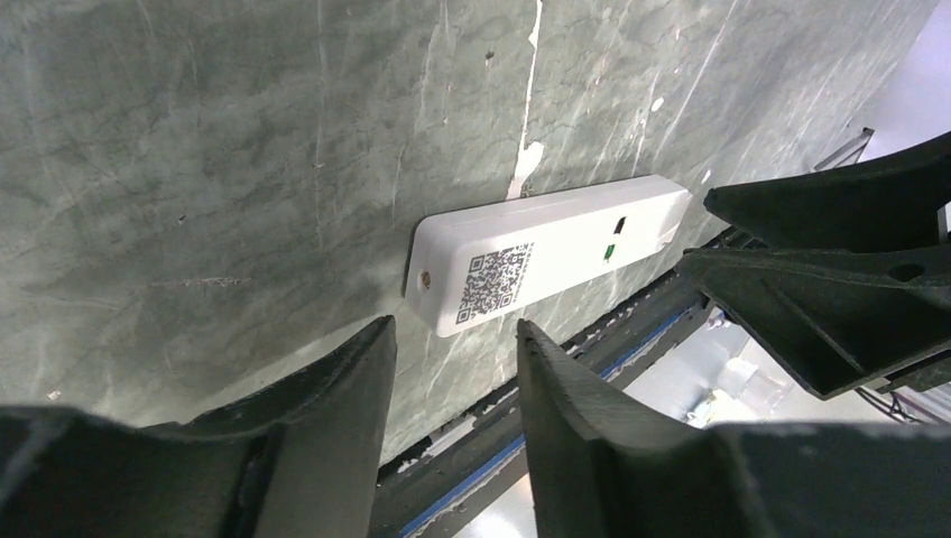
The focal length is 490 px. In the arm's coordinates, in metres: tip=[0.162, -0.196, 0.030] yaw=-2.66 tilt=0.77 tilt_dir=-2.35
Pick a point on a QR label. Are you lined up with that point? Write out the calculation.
QR label: pixel (497, 268)
Where the gripper would land if lowered straight down: (447, 322)
Gap right in the image ~ 0.019 m
Gap up in the image ~ 0.013 m
Image right, in the arm's axes = (cos(yaw), sin(yaw)) = (cos(-2.66), sin(-2.66)) = (-0.886, -0.463)
Image up, in the arm's axes = (-sin(yaw), cos(yaw)) = (0.463, -0.886)
Move = gap right * image right + gap up * image up = 0.019 * (-0.886, -0.463) + 0.013 * (0.463, -0.886) = (-0.011, -0.020) m
Goal = tip + move = (0.162, -0.196) + (-0.011, -0.020) = (0.151, -0.216) m
Distance to move = sqrt((-0.011)**2 + (-0.020)**2) = 0.023 m
Lined up (within 0.02 m)? 0.023 >= 0.02, so no
